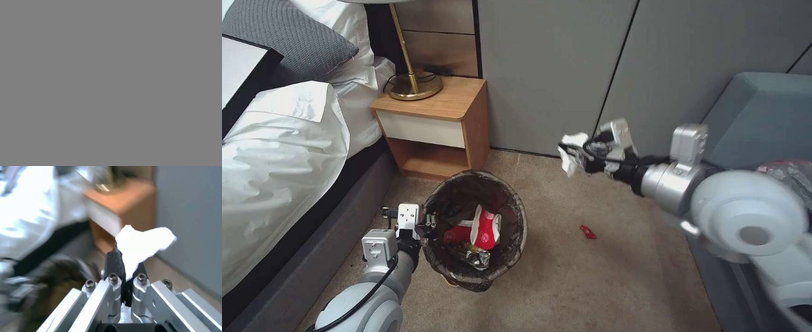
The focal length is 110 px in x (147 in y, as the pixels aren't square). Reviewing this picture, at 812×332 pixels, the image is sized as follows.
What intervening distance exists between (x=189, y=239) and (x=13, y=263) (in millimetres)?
1006

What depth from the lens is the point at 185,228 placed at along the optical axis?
64.9 cm

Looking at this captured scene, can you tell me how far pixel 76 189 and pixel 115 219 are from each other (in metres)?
0.351

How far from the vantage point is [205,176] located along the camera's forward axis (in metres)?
0.479

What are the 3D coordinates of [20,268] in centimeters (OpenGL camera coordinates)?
(-53.9, -8.9, -65.7)

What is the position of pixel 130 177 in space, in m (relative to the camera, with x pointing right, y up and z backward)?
(0.124, 0.354, -0.748)

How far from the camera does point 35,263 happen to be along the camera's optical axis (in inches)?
28.11

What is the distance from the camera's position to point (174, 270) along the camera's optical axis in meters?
0.801

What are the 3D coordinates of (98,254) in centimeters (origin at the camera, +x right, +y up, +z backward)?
(-12.6, -4.3, -104.4)

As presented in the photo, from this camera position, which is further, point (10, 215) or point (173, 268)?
point (173, 268)

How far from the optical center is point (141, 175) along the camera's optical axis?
70.5 cm

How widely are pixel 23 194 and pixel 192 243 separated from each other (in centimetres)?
92.0

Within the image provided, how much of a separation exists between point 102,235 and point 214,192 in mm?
797

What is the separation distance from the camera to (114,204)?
56.3 centimetres

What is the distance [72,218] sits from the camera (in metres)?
0.793

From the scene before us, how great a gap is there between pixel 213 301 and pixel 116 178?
31.19 inches

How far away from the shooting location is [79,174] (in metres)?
0.724

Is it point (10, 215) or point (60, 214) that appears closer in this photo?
point (10, 215)

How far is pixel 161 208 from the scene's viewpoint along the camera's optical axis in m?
0.708

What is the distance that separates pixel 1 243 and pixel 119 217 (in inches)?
22.79
